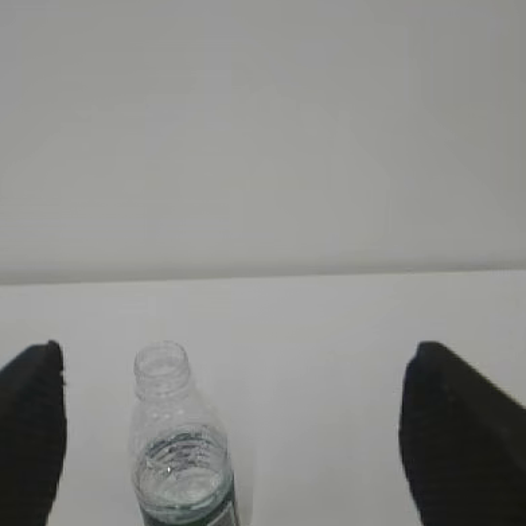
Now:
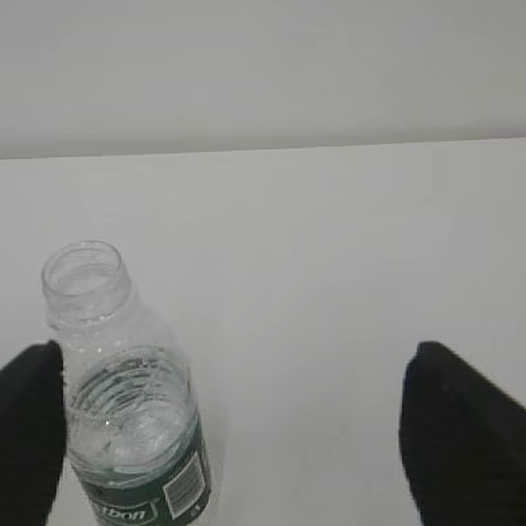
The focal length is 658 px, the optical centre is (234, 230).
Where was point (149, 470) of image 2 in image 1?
[197, 509]
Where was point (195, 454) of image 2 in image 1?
[230, 503]
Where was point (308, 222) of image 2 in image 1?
[317, 335]
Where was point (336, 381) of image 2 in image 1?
[339, 462]
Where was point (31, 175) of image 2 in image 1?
[93, 296]
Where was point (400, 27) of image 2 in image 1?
[386, 183]
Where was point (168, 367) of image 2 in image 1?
[211, 440]
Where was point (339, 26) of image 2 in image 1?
[339, 182]
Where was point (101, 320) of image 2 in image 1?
[171, 395]
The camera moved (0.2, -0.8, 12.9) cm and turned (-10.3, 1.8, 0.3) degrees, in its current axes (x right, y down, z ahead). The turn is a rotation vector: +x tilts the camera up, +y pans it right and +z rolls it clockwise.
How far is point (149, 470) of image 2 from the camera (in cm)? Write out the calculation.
Same point in image 1: (197, 509)
Lens distortion: small
Without the rotation = (197, 509) rotated by (10.3, -1.8, -0.3) degrees = (180, 379)
Disparity in y = 379 - 470 = -91 px
Pixels from centre = 379 - 230 = 149 px
Depth = (focal length · move down - pixels from centre · move ahead) / disparity = (658 · (-0.8) - 149 · 12.9) / (-91) = (-526.4 - 1922.1) / (-91) = -2448.5 / (-91) = 26.9 cm
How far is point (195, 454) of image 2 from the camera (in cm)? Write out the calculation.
Same point in image 1: (230, 503)
Lens distortion: small
Without the rotation = (230, 503) rotated by (10.3, -1.8, -0.3) degrees = (211, 373)
Disparity in y = 373 - 454 = -81 px
Pixels from centre = 373 - 230 = 143 px
Depth = (focal length · move down - pixels from centre · move ahead) / disparity = (658 · (-0.8) - 143 · 12.9) / (-81) = (-526.4 - 1844.7) / (-81) = -2371.1 / (-81) = 29.3 cm
